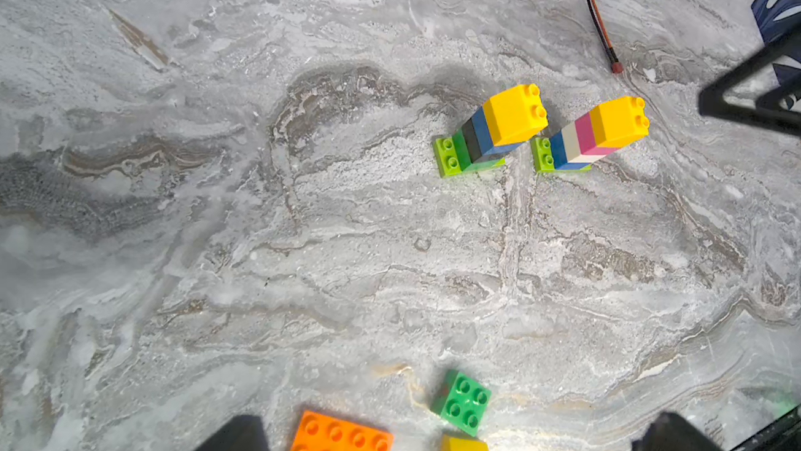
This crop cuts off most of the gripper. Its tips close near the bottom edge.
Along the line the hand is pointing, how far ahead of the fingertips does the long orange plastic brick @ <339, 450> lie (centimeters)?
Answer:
10.9 cm ahead.
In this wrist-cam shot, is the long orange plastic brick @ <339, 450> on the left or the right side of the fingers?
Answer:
Left, no doubt.
